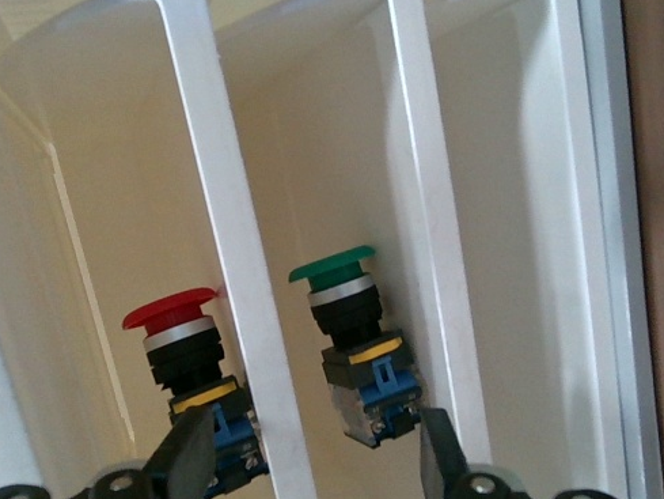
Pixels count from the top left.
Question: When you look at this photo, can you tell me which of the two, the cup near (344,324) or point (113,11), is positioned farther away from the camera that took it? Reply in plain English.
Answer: I can't spot any cup.

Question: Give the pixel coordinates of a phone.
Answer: I can't find the phone in this picture.

Question: What is the distance between the camera and point (604,136)? Report lengths in m. Reply in plain English.
Answer: Close to 0.192 meters.

Question: What distance is point (374,435) from the camera at? Report lengths in m. Reply in plain English.
Answer: It's about 0.207 meters away.

Question: Give the pixel coordinates of a button.
Answer: (189,354)

